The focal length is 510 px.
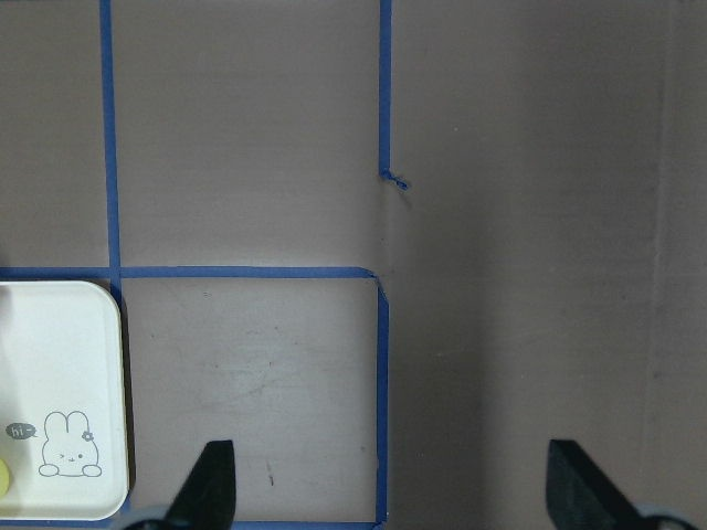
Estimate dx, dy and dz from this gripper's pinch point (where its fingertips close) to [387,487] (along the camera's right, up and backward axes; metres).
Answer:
(0.016, -0.146, -0.313)

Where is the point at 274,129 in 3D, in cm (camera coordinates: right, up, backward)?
(-7.1, 11.9, -44.4)

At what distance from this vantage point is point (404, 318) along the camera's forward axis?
45.8cm

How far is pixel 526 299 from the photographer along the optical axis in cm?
45.4

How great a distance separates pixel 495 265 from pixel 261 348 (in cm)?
22.2

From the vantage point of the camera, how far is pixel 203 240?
0.454m

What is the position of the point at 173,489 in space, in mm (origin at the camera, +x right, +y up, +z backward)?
(-170, -207, -477)

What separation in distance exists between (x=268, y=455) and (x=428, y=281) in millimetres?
217

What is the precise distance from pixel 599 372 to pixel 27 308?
0.517 meters

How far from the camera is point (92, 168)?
44.9 cm

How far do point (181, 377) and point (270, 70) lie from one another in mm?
283

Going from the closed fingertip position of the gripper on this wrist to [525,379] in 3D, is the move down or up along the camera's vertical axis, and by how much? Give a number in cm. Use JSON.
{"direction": "down", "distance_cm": 4.4}

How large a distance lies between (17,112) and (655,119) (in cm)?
55.3

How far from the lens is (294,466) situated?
0.472 metres

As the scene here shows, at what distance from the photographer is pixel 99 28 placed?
0.438 metres

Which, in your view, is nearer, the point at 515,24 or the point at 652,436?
the point at 515,24

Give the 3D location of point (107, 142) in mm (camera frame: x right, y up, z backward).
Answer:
(-217, 109, -447)

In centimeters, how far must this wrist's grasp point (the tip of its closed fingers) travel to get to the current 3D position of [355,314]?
29.8

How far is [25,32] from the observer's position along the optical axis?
43.9 cm

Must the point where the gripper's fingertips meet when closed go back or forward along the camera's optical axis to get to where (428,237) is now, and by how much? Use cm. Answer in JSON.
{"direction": "forward", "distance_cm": 29.0}

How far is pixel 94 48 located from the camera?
0.440 m

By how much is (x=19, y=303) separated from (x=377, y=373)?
32.8 centimetres

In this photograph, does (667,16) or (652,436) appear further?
(652,436)

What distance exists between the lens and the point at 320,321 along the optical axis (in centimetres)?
45.9
